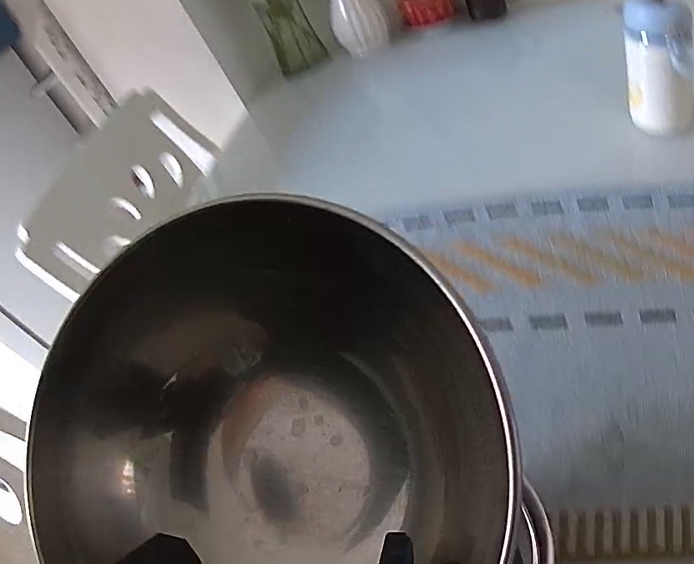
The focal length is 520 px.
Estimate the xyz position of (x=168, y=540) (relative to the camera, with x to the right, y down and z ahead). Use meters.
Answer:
(-0.047, 0.060, 0.111)

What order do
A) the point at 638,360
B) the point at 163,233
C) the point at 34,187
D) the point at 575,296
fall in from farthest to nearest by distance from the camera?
the point at 34,187 → the point at 575,296 → the point at 638,360 → the point at 163,233

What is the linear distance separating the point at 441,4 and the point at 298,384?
0.83m

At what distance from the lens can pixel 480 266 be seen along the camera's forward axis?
1.362ft

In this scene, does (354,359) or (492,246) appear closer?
(354,359)

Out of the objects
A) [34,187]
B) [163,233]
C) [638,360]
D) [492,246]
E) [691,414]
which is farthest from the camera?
[34,187]

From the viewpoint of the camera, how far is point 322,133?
2.292ft

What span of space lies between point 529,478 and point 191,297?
242 mm

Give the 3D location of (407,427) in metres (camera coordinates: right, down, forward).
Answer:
(0.016, 0.039, 0.134)

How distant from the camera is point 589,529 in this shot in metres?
0.25

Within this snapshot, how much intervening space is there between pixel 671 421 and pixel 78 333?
1.034 ft

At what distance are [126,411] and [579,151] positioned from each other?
473mm

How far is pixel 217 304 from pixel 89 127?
1.26 m

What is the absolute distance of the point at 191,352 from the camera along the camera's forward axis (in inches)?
5.69

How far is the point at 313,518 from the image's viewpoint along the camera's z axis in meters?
0.14

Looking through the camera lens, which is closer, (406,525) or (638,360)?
(406,525)

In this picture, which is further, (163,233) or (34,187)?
(34,187)

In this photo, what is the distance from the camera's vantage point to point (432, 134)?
586 millimetres

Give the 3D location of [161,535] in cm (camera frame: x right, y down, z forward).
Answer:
(-4.8, 5.9, 11.1)

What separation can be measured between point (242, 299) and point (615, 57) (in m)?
0.67

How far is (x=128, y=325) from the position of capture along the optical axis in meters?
0.13

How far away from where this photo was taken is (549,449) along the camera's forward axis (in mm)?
290

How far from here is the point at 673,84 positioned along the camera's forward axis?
40.3 cm
